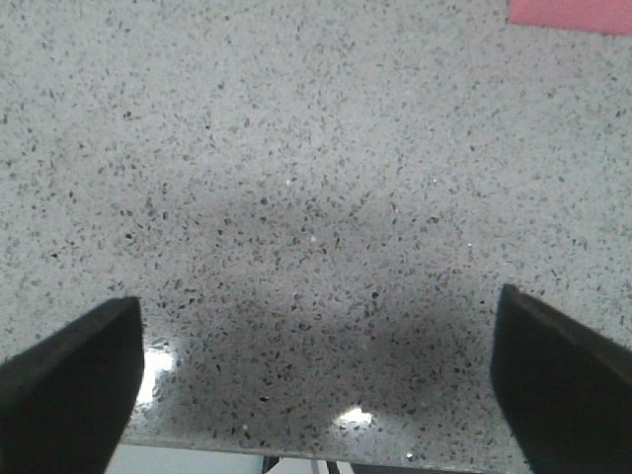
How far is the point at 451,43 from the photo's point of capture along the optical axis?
0.737ft

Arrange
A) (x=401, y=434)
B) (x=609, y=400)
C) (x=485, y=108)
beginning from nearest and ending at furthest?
(x=609, y=400) < (x=401, y=434) < (x=485, y=108)

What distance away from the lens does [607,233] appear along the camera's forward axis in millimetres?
212

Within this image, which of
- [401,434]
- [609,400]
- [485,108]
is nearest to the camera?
[609,400]

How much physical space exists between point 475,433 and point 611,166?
13.1 cm

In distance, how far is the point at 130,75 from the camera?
20.9cm

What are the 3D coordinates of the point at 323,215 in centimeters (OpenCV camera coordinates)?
(0.3, 0.0, 20.3)

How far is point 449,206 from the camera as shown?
8.22 inches

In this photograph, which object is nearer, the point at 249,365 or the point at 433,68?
the point at 249,365

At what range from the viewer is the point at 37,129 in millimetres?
201

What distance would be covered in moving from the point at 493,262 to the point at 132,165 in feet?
0.512

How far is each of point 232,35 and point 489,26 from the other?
0.119 meters

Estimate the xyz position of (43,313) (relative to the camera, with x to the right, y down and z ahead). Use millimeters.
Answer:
(-105, 38, 187)

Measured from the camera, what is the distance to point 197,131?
0.678 ft

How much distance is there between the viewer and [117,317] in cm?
8.6

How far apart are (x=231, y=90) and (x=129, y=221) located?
7.0 cm

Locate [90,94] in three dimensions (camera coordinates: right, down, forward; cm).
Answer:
(-9.6, -5.1, 20.6)

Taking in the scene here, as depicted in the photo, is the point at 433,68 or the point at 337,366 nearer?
the point at 337,366

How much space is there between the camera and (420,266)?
0.202 metres

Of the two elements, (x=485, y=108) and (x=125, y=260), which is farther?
(x=485, y=108)

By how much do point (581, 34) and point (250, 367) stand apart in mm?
214

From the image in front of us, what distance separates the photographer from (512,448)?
7.47 inches
